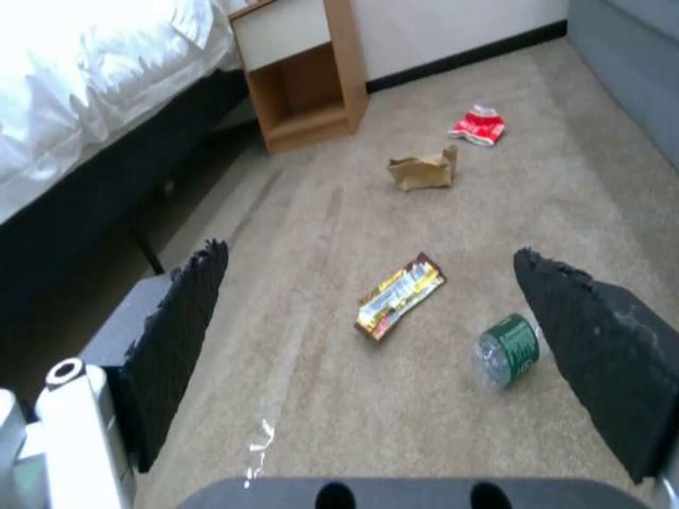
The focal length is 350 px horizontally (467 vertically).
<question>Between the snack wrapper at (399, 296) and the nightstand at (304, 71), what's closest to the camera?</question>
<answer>the snack wrapper</answer>
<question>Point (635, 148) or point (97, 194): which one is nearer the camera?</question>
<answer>point (635, 148)</answer>
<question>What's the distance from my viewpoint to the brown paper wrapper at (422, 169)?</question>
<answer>91.0 cm</answer>
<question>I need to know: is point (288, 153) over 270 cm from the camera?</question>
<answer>no</answer>
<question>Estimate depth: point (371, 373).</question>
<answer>58.8 cm</answer>
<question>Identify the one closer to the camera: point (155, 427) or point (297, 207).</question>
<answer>point (155, 427)</answer>
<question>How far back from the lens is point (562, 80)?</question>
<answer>112.1 cm</answer>
